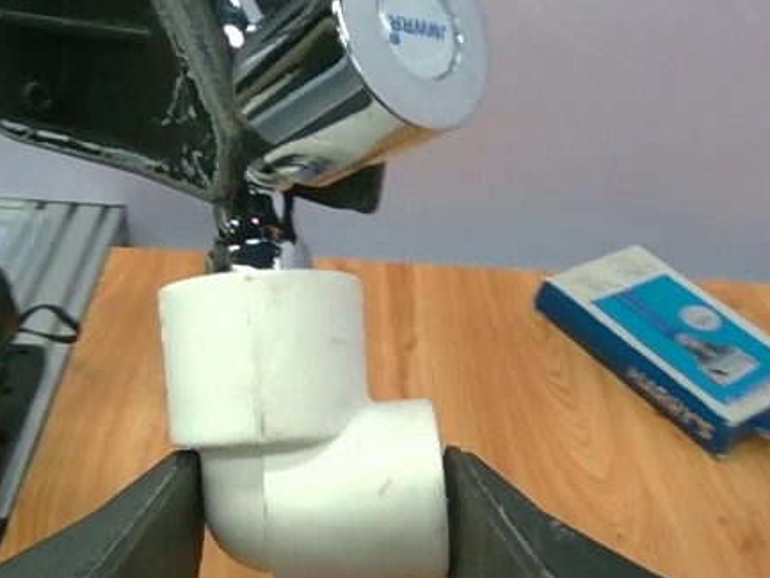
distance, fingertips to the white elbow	30 mm
